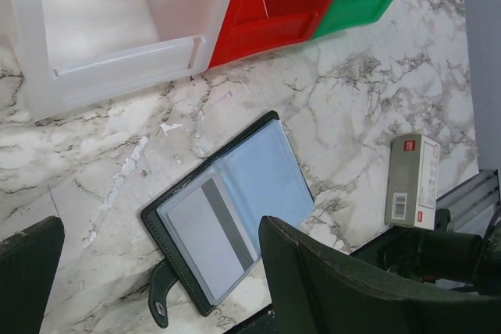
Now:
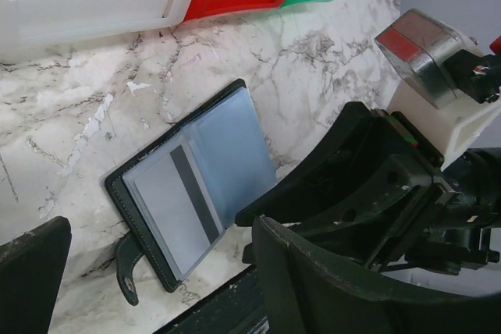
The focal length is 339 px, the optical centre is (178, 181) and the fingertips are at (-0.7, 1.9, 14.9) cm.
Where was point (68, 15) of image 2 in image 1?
[102, 81]
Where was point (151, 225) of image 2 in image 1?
[183, 252]
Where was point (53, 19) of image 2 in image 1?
[90, 86]
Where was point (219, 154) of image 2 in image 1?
[252, 184]
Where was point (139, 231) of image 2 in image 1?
[173, 259]
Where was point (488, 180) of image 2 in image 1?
out of view
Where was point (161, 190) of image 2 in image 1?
[194, 220]
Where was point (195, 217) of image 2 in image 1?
[228, 245]
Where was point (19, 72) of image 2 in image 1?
[67, 125]
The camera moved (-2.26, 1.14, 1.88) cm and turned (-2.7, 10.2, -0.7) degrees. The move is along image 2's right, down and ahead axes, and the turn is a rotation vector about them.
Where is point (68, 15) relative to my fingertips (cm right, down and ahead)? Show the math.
In image 1: (102, 81)
Lens distortion: small
Corrected for the turn = (102, 81) rotated by (2.7, -10.2, 0.7) degrees = (35, 55)
Parallax in y = 55 − 15 = 40 px
Pixels from centre = 55 − 181 = -126 px
Depth = (focal length × move down − pixels from centre × move ahead) / parallax = (339 × 1.14 − (-126) × 1.88) / 40 = (386.46 − (-236.88)) / 40 = 623.34 / 40 = 15.6 cm
Right of the camera = (x − centre x) × depth / focal length = (68 − 178) × 15.6 / 339 = -5.1 cm
Down from the camera = (y − centre y) × depth / focal length = (15 − 181) × 15.6 / 339 = -7.6 cm
From the fingertips = (right, down, depth) − fingertips = (-5.1, -7.6, 15.6) − (-0.7, 1.9, 14.9) = (-4.4, -9.5, 0.7) cm
Between the fingers? no
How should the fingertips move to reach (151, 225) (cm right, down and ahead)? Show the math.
In image 1: (183, 252)
Lens distortion: small
Corrected for the turn = (183, 252) rotated by (2.7, -10.2, 0.7) degrees = (122, 236)
Parallax in x = 122 − 151 = -29 px
Pixels from centre = 122 − 178 = -56 px
Depth = (focal length × move right − pixels from centre × move ahead) / parallax = (339 × (-2.26) − (-56) × 1.88) / (-29) = (-766.14 − (-105.28)) / (-29) = -660.86 / (-29) = 22.8 cm
Right of the camera = (x − centre x) × depth / focal length = (151 − 178) × 22.8 / 339 = -1.8 cm
Down from the camera = (y − centre y) × depth / focal length = (225 − 181) × 22.8 / 339 = 3.0 cm
From the fingertips = (right, down, depth) − fingertips = (-1.8, 3.0, 22.8) − (-0.7, 1.9, 14.9) = (-1.1, 1.1, 7.9) cm
Between the fingers? no
